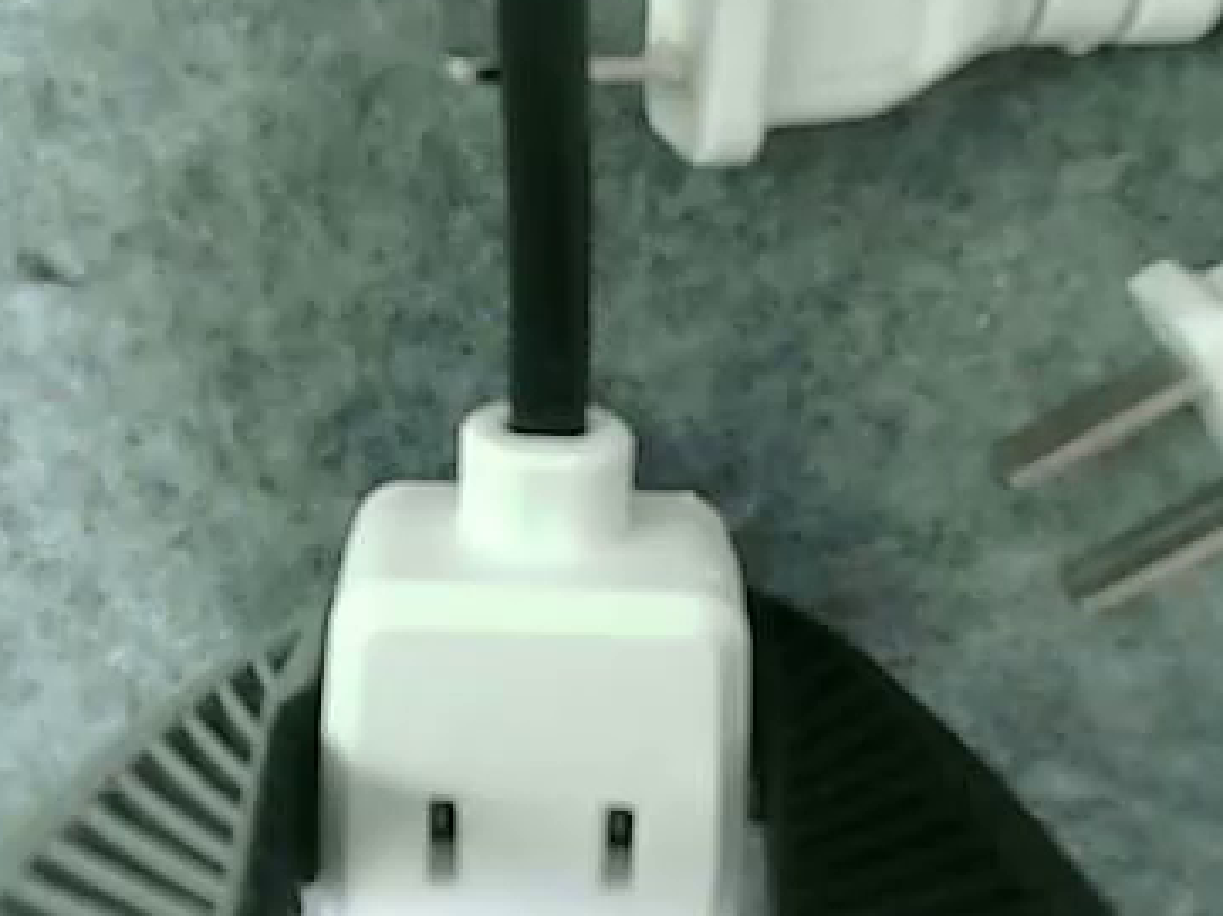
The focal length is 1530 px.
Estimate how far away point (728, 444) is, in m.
0.109
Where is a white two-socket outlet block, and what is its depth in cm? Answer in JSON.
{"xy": [538, 650], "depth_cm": 9.3}
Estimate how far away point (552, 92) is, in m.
0.082
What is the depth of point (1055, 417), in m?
0.108
